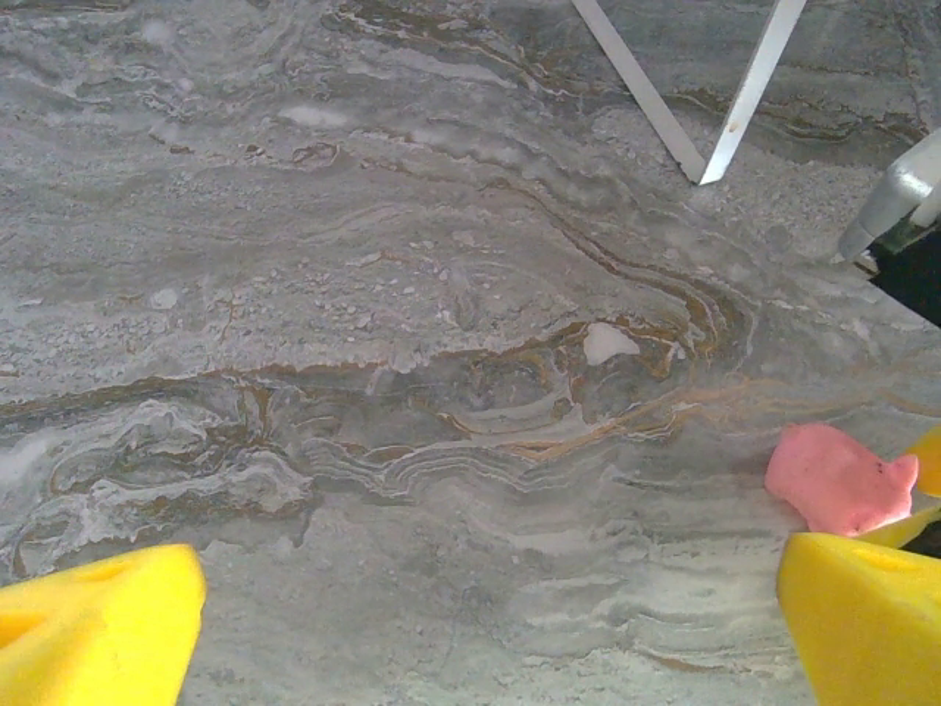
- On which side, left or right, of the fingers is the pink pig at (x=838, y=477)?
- Right, judging by the image.
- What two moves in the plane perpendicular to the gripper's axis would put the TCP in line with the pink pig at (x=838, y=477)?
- It's 113 millimetres right and 43 millimetres down in the gripper's frame.
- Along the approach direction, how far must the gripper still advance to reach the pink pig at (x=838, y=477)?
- Estimated 80 millimetres.
